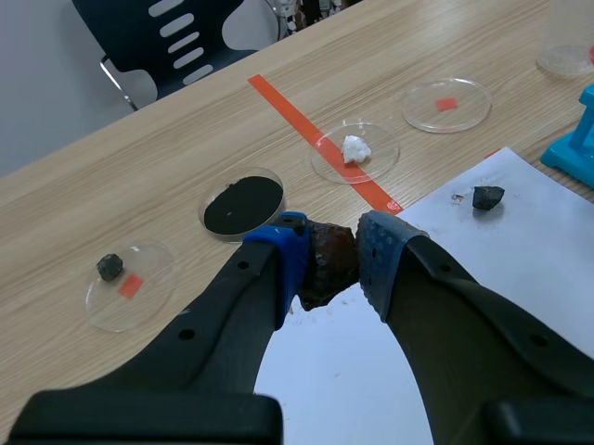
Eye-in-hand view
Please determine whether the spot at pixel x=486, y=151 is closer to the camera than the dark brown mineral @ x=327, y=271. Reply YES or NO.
NO
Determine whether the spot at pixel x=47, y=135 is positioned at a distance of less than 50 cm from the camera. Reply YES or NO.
NO
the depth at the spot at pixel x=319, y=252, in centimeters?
Its depth is about 14.4 cm.
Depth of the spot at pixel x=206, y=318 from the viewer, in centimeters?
8.3 cm or so.
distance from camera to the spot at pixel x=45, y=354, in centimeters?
I'd say 31.4 cm.
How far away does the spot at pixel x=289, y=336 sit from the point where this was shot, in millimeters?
Its depth is about 277 mm.
